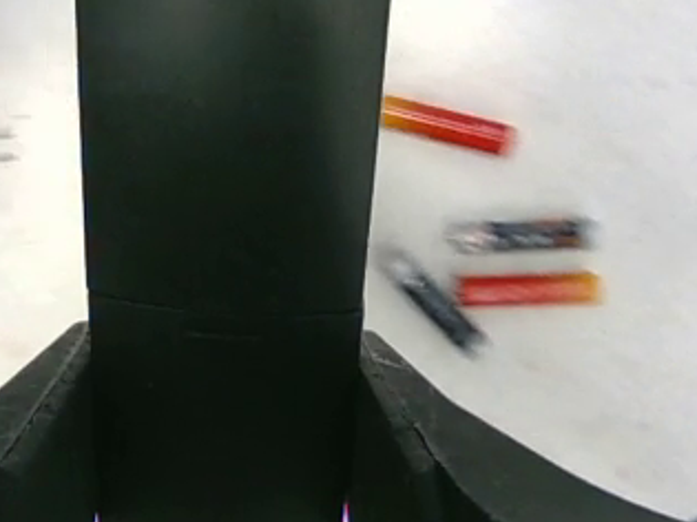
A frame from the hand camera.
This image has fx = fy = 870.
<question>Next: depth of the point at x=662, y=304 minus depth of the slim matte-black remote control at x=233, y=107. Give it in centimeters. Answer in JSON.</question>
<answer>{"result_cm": 18.4}</answer>
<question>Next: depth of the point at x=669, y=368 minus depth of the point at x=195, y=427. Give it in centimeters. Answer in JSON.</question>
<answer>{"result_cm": 17.1}</answer>
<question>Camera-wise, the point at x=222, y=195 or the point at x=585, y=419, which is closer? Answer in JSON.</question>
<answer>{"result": "point at x=222, y=195"}</answer>
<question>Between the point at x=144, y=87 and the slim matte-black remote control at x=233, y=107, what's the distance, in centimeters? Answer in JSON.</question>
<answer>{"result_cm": 1.1}</answer>
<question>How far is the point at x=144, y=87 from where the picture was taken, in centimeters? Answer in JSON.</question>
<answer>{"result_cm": 10.7}</answer>
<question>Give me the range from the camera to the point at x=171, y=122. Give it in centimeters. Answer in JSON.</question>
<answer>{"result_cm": 10.9}</answer>
